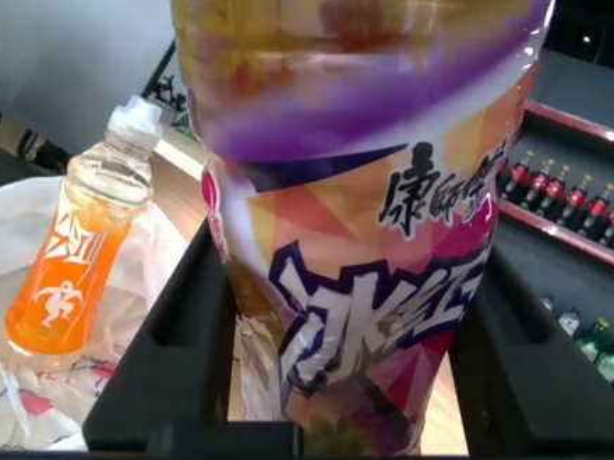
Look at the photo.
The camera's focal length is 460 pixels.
> how far away is pixel (349, 300) from the camera in this shot
In m, please.
Depth: 0.07 metres.
> How far back from the lens is pixel (57, 50)? In m, please.
Depth: 0.63 metres.
> How far does the camera sit from pixel (240, 264)? In m, please.
Depth: 0.08 metres.
> Who is nearer to the camera, pixel (138, 371) or pixel (23, 292)?
Pixel (138, 371) is closest.
